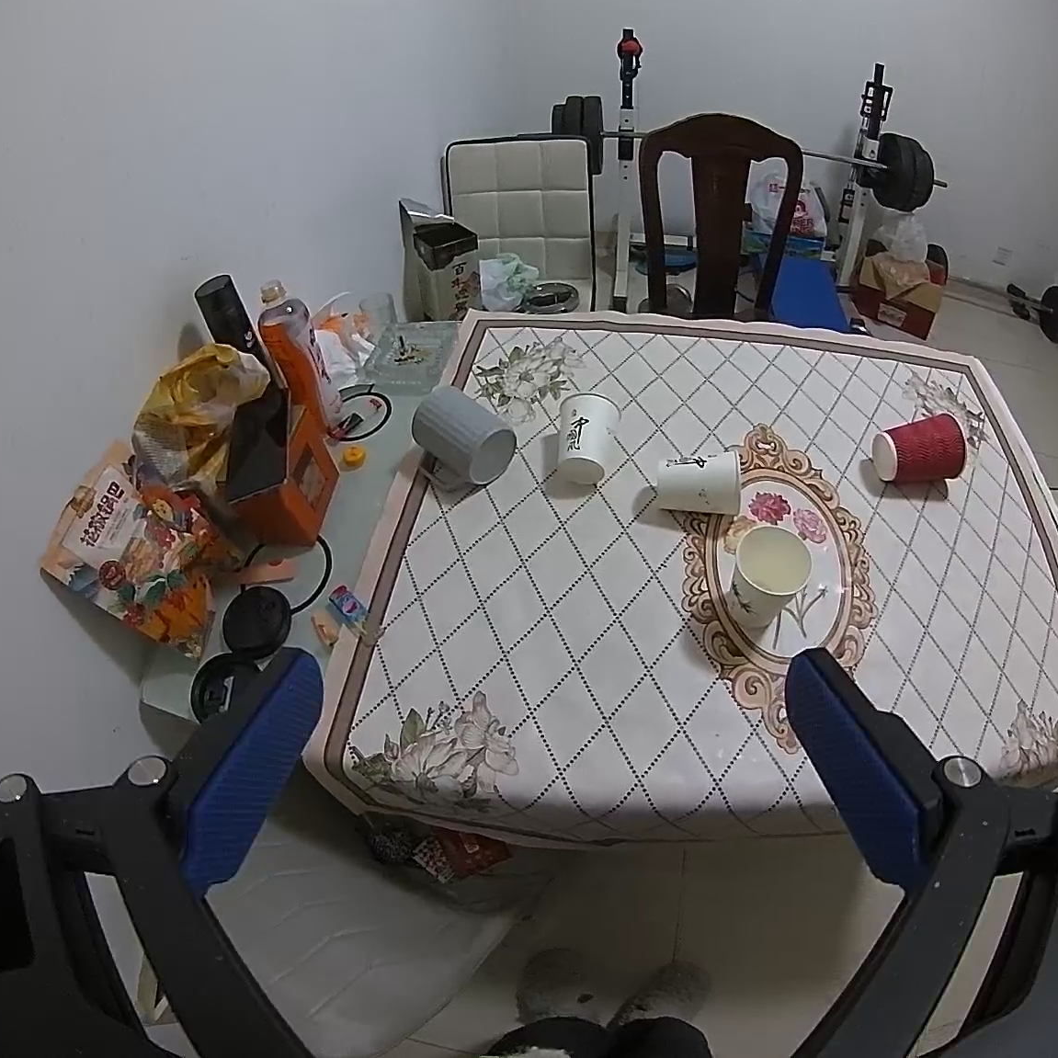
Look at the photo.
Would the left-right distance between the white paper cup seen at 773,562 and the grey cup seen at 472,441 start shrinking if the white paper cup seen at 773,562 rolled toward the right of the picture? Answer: No.
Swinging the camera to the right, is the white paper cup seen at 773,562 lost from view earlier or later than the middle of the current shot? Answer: Later.
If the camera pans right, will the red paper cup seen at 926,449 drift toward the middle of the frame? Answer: Yes.
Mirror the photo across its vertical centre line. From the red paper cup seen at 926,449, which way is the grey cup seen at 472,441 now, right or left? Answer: Right.
